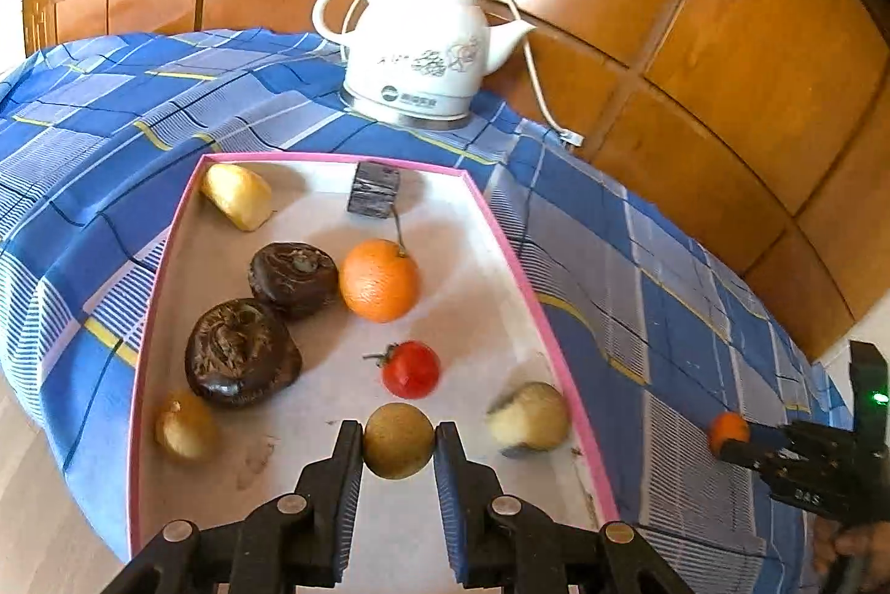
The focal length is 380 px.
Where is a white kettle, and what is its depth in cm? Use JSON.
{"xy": [418, 65], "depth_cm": 29.8}
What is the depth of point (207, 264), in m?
0.191
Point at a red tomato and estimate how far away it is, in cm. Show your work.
Pixel: (412, 370)
Edge pixels: (383, 362), (440, 377)
Apparent size = √((440 - 383)² + (377 - 362)²) = 59 px
Actual size ≈ 2.6 cm
Depth = focal length × actual size / apparent size = 380 × 2.6 / 59 = 16.7 cm
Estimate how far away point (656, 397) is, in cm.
23.1
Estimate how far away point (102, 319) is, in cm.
15.7
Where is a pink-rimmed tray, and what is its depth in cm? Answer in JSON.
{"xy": [528, 298], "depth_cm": 19.8}
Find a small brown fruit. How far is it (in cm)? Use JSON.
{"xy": [398, 441], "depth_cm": 10.9}
